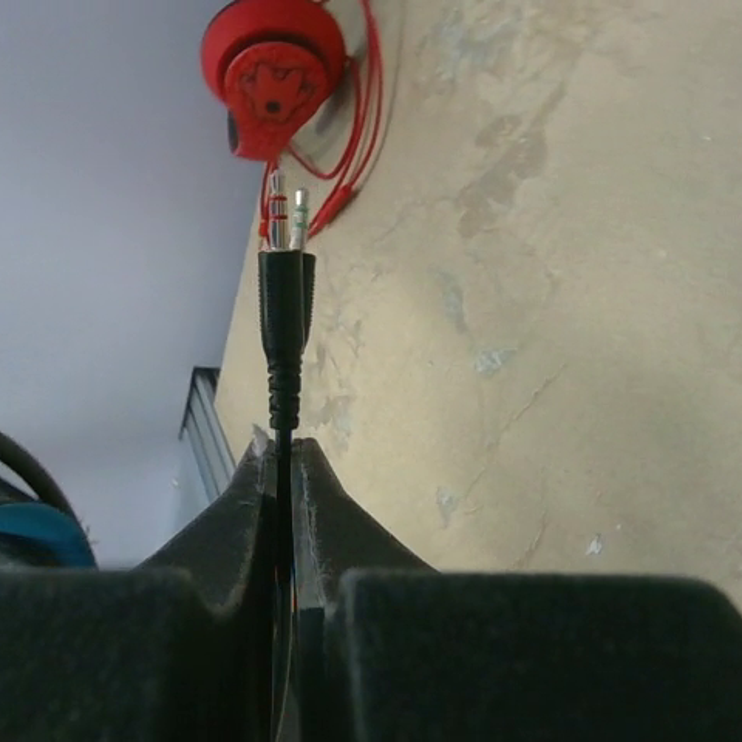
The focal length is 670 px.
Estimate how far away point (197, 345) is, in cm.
68.0
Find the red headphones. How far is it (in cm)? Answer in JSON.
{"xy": [272, 42], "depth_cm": 36.3}
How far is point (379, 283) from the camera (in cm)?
37.0
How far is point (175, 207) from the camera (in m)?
0.590
